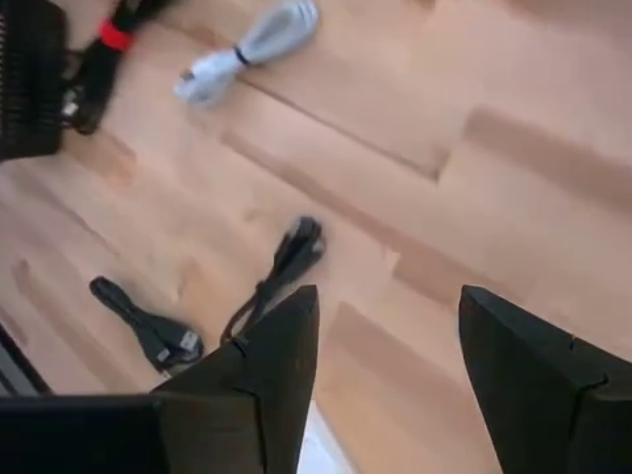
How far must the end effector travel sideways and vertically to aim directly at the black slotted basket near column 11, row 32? 300 mm to the left and 91 mm up
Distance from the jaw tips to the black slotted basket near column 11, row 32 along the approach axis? Around 299 mm
